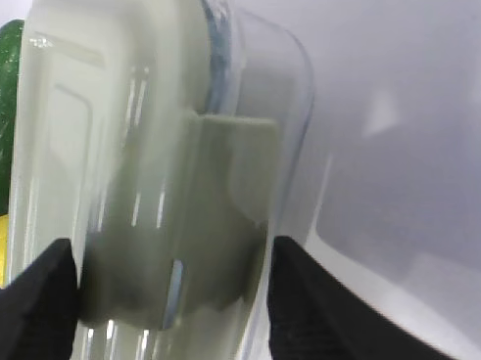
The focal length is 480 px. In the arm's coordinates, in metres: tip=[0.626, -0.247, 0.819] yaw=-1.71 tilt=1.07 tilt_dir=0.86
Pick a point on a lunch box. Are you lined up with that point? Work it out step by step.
Lunch box: at (144, 198)
Spot straight below the gripper: (170, 270)
Error right in the image ≈ 0.020 m (as if seen from straight overhead; perspective puts the point's pixel left of the landing spot)
Error up in the image ≈ 0.018 m
Image right, in the arm's axes = (cos(yaw), sin(yaw)) = (cos(-1.71), sin(-1.71)) = (-0.139, -0.990)
Image up, in the arm's axes = (-sin(yaw), cos(yaw)) = (0.990, -0.139)
Move = error right × image right + error up × image up = 0.020 × (-0.139, -0.990) + 0.018 × (0.990, -0.139) = (0.015, -0.022) m
Target = tip + move = (0.626, -0.247) + (0.015, -0.022) = (0.641, -0.269) m
Length of the move = √(0.015² + (-0.022)²) = 0.027 m
Lined up (within 0.02 m)? 0.027 ≥ 0.02, so no
